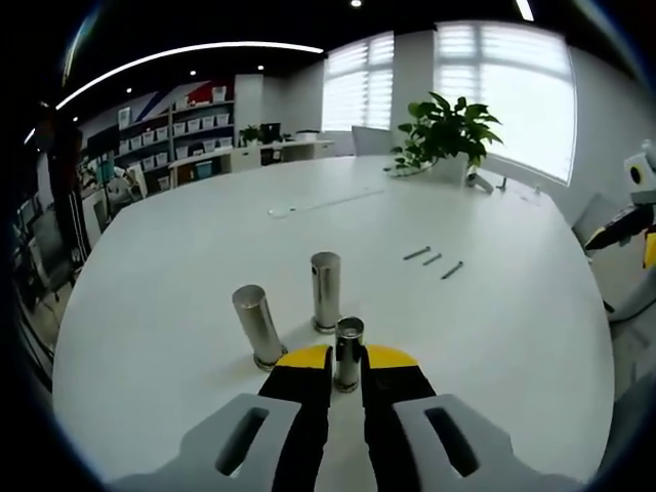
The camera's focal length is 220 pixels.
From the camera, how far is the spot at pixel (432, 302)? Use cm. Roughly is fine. 20 centimeters
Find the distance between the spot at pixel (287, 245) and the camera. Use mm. 282 millimeters
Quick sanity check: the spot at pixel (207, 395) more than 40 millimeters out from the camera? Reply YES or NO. YES
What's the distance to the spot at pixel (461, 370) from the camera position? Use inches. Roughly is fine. 5 inches
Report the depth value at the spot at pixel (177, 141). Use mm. 3201 millimeters
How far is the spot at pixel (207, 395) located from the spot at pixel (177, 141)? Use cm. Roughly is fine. 523 centimeters
